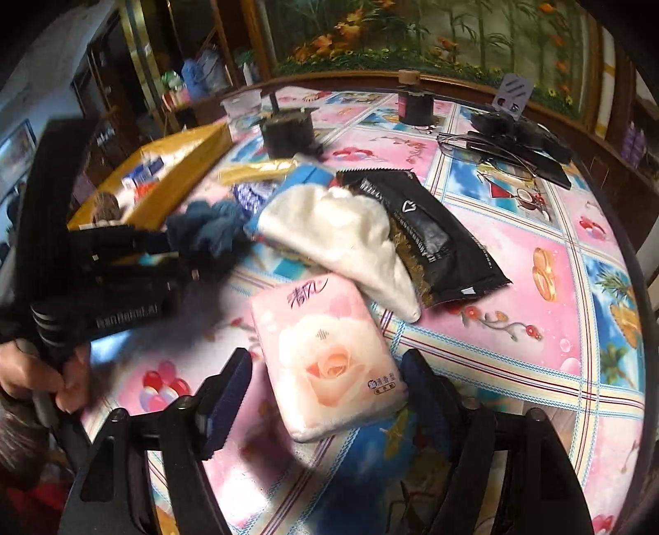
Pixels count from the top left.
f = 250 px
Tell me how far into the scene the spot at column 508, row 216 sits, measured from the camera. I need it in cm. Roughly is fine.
18 cm

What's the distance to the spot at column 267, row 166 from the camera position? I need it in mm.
215 mm

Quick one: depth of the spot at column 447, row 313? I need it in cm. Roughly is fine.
14 cm

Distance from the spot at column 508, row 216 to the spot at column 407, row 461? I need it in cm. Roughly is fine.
22 cm

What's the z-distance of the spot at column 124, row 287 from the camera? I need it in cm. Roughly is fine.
9 cm

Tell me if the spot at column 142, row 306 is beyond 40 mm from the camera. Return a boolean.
True

